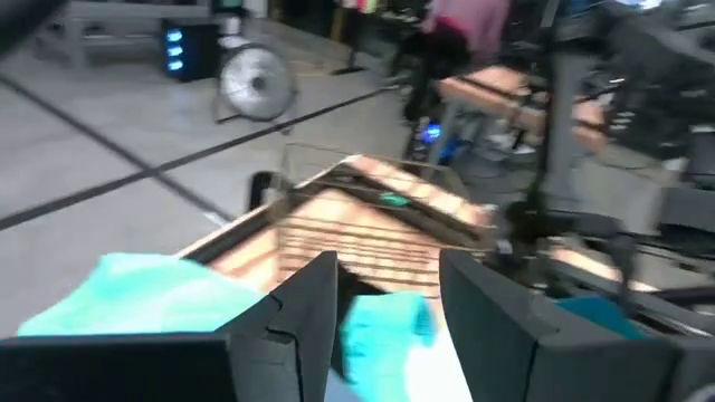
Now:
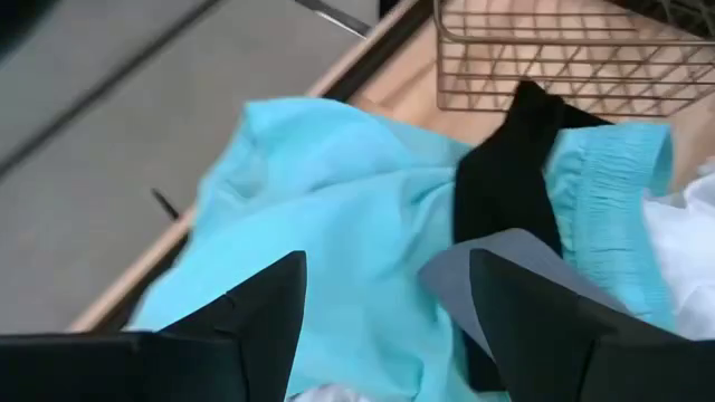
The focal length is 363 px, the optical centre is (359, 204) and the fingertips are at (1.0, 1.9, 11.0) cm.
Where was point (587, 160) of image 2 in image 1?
[372, 317]
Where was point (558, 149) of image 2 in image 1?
[353, 310]
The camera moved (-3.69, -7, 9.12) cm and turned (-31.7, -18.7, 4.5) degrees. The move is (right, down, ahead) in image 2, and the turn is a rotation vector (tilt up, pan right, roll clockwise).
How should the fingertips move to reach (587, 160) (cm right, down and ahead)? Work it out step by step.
Match in image 1: (372, 317)
Lens distortion: small
With the camera's turn undone = (372, 317) rotated by (31.7, 18.7, -4.5) degrees = (500, 103)
Shift in x = 500 - 587 = -87 px
Pixels from centre = 500 - 359 = 141 px
Depth = (focal length * move right - pixels from centre * move ahead) / shift = (363 * (-3.69) - 141 * 9.12) / (-87) = (-1339.47 - 1285.92) / (-87) = -2625.39 / (-87) = 30.2 cm
Right of the camera = (x - centre x) * depth / focal length = (587 - 359) * 30.2 / 363 = 19.0 cm
Down from the camera = (y - centre y) * depth / focal length = (160 - 204) * 30.2 / 363 = -3.7 cm
From the fingertips = (right, down, depth) - fingertips = (19.0, -3.7, 30.2) - (1.0, 1.9, 11.0) = (18.0, -5.6, 19.2) cm
Between the fingers? no
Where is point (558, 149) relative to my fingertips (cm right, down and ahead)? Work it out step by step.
Match in image 1: (353, 310)
Lens distortion: small
With the camera's turn undone = (353, 310) rotated by (31.7, 18.7, -4.5) degrees = (479, 97)
Shift in x = 479 - 558 = -79 px
Pixels from centre = 479 - 359 = 120 px
Depth = (focal length * move right - pixels from centre * move ahead) / shift = (363 * (-3.69) - 120 * 9.12) / (-79) = (-1339.47 - 1094.4) / (-79) = -2433.87 / (-79) = 30.8 cm
Right of the camera = (x - centre x) * depth / focal length = (558 - 359) * 30.8 / 363 = 16.9 cm
Down from the camera = (y - centre y) * depth / focal length = (149 - 204) * 30.8 / 363 = -4.7 cm
From the fingertips = (right, down, depth) - fingertips = (16.9, -4.7, 30.8) - (1.0, 1.9, 11.0) = (15.9, -6.6, 19.8) cm
Between the fingers? no
